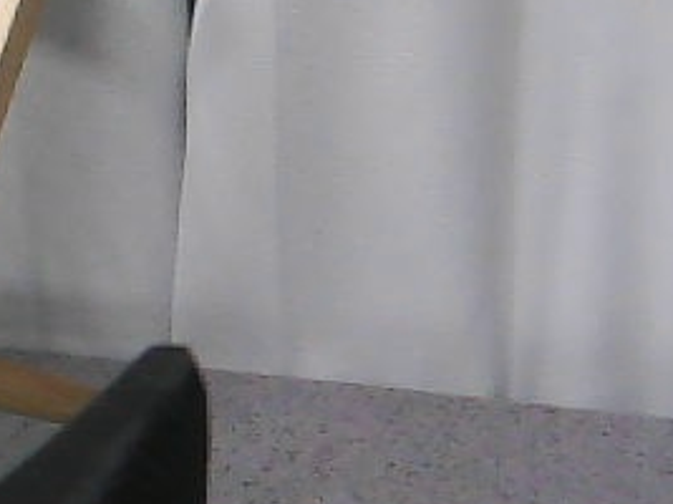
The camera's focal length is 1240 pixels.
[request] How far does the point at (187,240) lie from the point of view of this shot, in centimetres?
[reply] about 66.6 cm
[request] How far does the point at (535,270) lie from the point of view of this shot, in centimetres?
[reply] about 65.6 cm
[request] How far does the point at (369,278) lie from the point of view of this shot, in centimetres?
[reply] about 66.1 cm
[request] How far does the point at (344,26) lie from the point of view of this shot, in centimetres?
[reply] about 59.1 cm
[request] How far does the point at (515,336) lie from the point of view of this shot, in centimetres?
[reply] about 67.5 cm
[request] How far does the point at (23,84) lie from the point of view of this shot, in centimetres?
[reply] about 63.3 cm
